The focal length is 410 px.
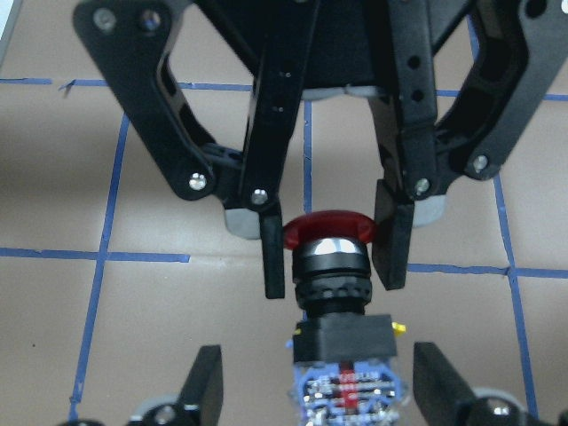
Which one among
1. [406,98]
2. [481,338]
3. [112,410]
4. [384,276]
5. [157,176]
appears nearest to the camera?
[406,98]

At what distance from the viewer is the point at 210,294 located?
46.8 centimetres

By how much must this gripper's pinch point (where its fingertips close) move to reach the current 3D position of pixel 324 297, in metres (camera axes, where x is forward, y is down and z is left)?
(-0.014, -0.028, -0.002)

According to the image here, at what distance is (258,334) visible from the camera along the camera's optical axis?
1.489 feet

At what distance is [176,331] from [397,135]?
0.392 m

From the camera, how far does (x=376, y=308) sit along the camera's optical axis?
466mm

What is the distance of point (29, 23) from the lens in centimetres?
59.9

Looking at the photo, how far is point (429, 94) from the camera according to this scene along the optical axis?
11.9cm

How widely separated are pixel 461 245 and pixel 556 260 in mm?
112

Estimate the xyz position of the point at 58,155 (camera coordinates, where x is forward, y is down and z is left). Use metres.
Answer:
(0.526, -0.073, 0.290)

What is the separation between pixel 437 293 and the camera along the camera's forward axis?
0.472 meters

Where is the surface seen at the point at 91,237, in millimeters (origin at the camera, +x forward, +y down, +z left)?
(489, 29, 230)

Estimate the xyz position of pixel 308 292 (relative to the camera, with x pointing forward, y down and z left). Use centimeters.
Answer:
(15.1, 2.9, -0.8)

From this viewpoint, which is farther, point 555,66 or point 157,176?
point 157,176

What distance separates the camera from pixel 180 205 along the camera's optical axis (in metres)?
0.505

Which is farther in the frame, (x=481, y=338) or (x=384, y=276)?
(x=481, y=338)

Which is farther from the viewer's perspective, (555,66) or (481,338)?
(481,338)

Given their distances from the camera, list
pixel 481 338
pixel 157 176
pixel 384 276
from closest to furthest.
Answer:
pixel 384 276, pixel 481 338, pixel 157 176

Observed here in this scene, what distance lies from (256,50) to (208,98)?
46.8cm

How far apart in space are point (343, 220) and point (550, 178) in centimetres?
48.6

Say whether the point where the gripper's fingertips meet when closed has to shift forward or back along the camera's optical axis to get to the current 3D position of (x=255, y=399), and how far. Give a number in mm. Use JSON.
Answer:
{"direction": "forward", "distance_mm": 271}

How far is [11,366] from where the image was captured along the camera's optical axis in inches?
17.24

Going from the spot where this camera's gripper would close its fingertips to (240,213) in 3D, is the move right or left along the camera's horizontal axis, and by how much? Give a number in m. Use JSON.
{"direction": "left", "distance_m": 0.027}

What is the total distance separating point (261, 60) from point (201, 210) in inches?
15.92

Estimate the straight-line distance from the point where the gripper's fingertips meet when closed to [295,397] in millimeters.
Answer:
19

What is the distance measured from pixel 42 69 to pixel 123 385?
0.438m

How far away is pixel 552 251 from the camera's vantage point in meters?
0.492
